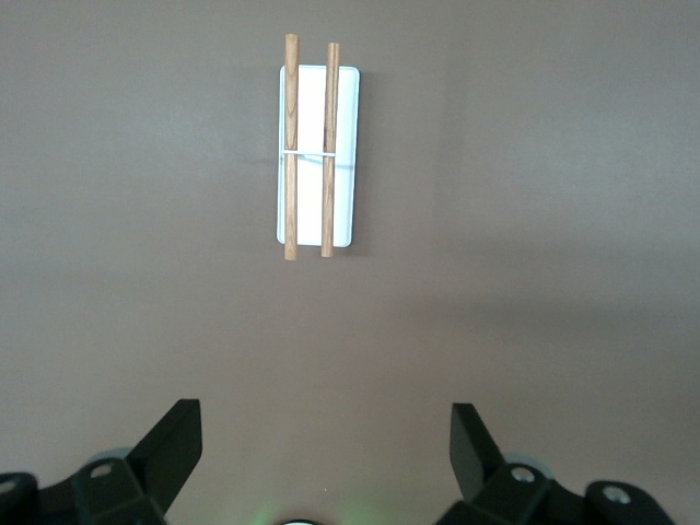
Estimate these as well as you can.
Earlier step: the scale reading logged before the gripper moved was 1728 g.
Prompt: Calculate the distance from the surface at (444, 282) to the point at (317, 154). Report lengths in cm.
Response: 26.3 cm

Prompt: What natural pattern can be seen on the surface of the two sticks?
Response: Wood grain

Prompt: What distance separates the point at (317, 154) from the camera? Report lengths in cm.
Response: 48.9 cm

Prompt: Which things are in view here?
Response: Two wooden sticks, a white rounded rectangular object, a thin white strip and black gripper parts.

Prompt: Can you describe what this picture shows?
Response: Two wooden sticks lie lengthwise across a white rounded rectangular object on a plain grey-brown surface, with black gripper fingers at the bottom edge.

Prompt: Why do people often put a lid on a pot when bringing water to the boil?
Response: The lid traps heat, so the water boils sooner.

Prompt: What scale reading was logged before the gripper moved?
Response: 1728 g

